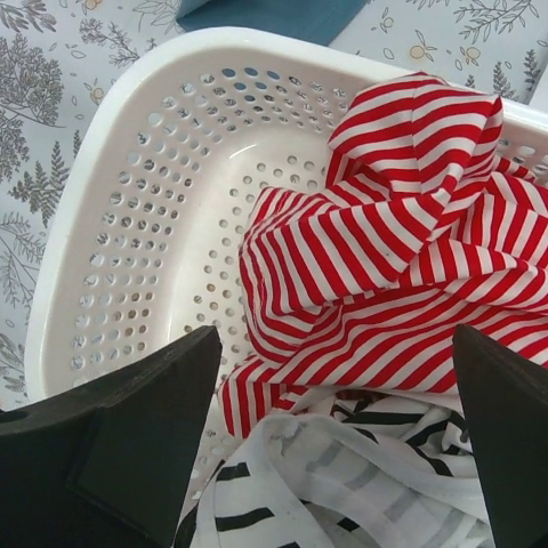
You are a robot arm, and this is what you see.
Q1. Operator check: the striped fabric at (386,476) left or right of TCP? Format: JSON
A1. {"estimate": "right"}

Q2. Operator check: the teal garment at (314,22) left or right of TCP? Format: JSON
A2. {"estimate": "left"}

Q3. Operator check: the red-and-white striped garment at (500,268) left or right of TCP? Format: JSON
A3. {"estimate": "right"}

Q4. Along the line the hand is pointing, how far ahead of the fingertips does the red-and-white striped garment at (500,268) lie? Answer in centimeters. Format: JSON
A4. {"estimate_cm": 3.6}

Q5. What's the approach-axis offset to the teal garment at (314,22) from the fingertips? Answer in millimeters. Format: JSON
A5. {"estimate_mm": 222}

